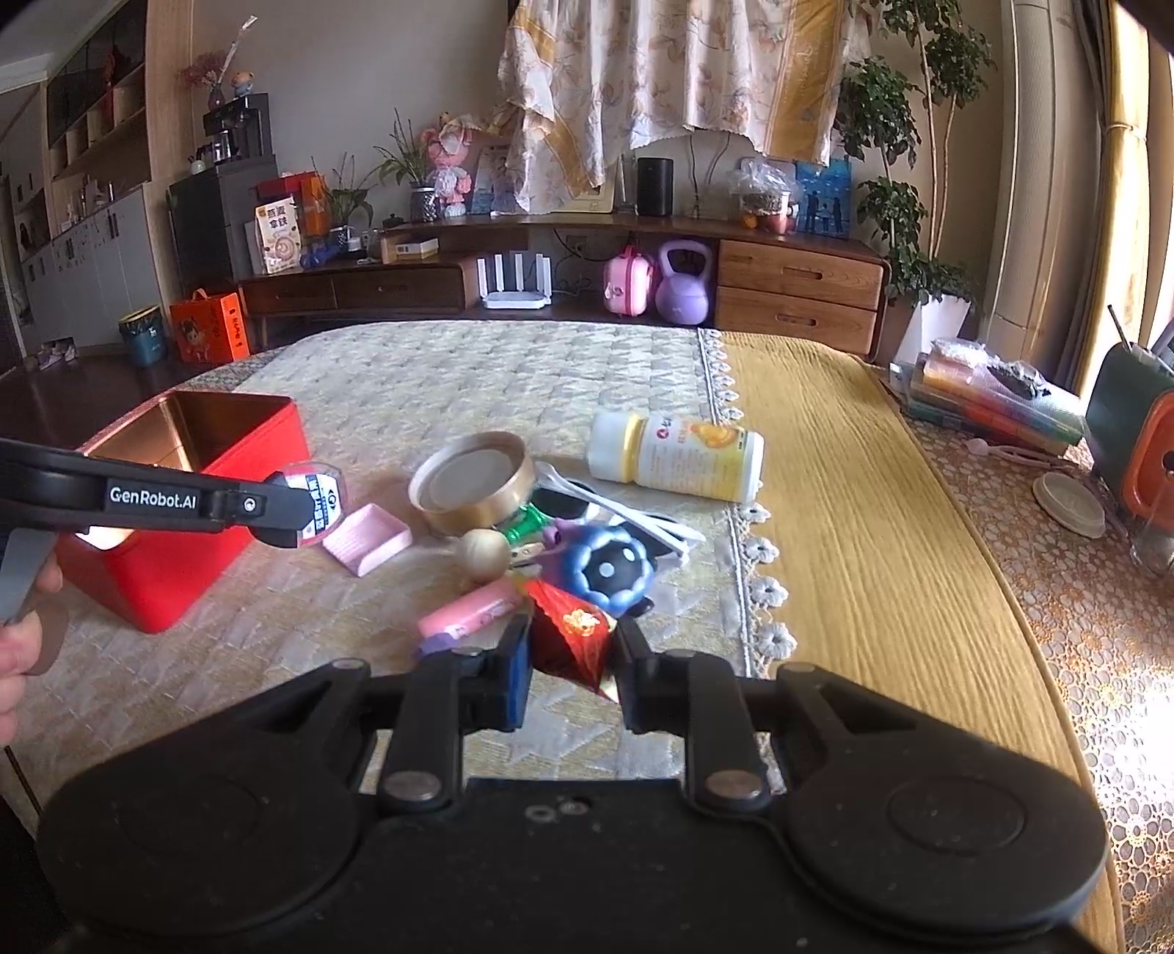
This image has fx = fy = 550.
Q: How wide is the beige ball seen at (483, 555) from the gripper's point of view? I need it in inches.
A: 1.0 inches.
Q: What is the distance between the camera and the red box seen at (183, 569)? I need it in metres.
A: 0.257 metres.
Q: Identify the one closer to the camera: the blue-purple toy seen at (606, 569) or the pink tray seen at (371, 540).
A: The blue-purple toy.
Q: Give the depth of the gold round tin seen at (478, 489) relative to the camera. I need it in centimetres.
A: 31.2 centimetres.
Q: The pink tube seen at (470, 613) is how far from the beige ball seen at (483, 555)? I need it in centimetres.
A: 3.2 centimetres.
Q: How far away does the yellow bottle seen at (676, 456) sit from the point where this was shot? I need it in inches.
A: 12.7 inches.
